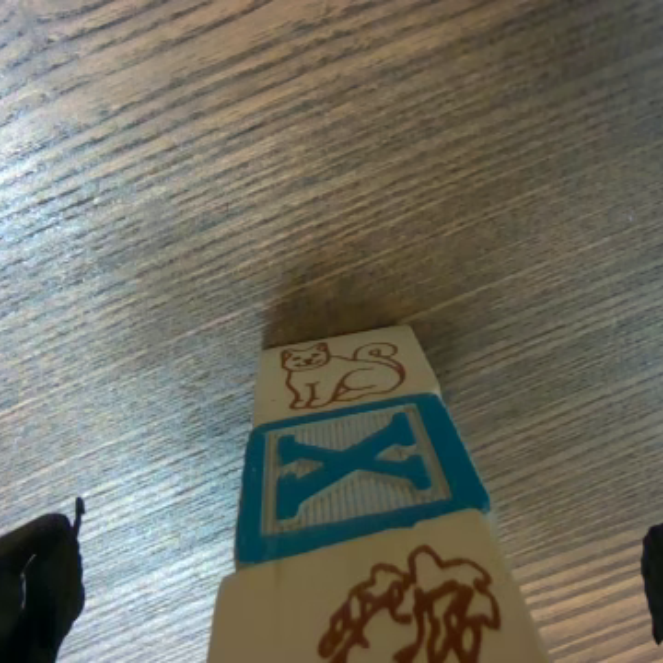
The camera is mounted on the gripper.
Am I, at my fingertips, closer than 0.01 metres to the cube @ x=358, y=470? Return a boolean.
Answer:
false
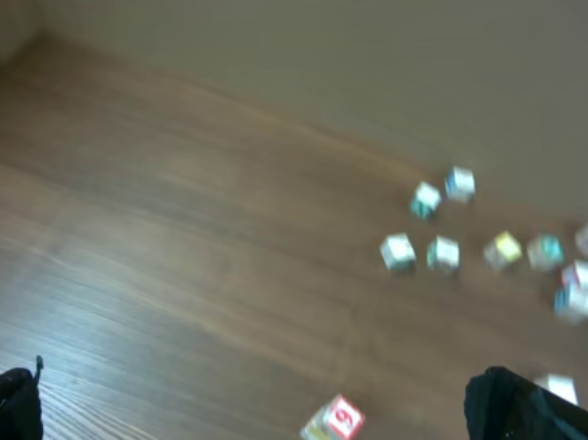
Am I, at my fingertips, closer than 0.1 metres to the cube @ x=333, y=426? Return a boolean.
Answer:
false
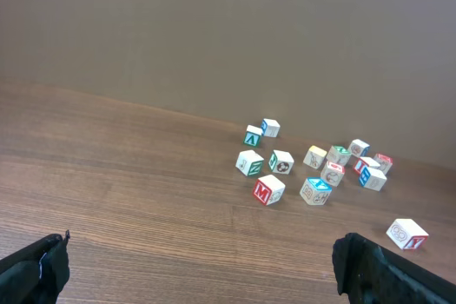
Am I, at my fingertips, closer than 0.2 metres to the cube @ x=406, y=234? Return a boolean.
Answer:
false
